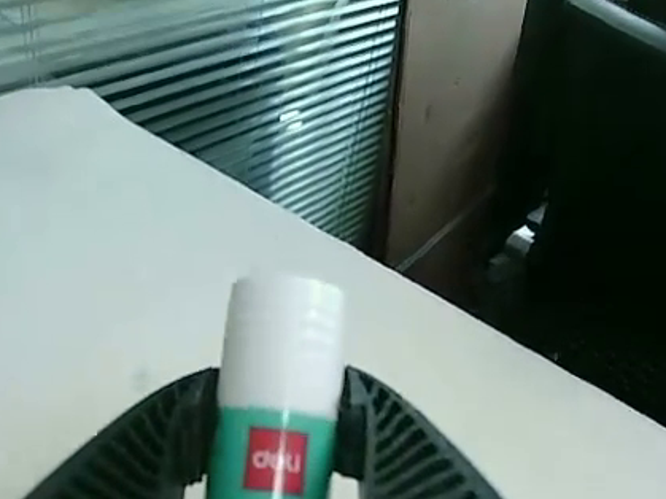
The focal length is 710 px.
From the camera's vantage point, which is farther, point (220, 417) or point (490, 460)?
point (490, 460)

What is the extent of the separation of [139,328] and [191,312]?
1.50 inches

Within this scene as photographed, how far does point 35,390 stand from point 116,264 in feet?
0.406

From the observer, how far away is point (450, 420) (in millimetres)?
439

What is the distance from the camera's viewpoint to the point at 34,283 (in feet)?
1.546

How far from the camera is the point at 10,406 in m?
0.390

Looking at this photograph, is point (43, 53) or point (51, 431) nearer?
point (51, 431)

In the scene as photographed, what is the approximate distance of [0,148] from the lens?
1.947 ft

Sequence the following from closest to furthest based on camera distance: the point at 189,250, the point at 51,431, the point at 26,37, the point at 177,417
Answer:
the point at 177,417
the point at 51,431
the point at 189,250
the point at 26,37

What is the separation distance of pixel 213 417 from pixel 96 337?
0.341 m

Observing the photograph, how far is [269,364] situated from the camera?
0.126 metres

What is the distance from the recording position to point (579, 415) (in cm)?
46.3

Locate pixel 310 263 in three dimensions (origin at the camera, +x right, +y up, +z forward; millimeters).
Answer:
(-17, -10, 541)

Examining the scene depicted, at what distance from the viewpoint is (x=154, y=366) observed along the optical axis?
17.04 inches

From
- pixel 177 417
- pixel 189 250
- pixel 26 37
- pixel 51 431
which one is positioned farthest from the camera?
pixel 26 37

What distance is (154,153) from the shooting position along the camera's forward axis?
63.3 centimetres

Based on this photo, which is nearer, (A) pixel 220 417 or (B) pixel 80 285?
(A) pixel 220 417

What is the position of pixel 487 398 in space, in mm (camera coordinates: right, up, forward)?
(98, -95, 461)

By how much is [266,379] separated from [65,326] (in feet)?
1.177

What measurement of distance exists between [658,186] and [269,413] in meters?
0.610

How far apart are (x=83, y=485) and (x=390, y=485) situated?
0.043 meters

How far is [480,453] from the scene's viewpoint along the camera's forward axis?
0.424 m

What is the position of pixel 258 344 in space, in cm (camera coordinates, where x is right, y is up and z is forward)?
(-1.3, -1.7, 12.8)
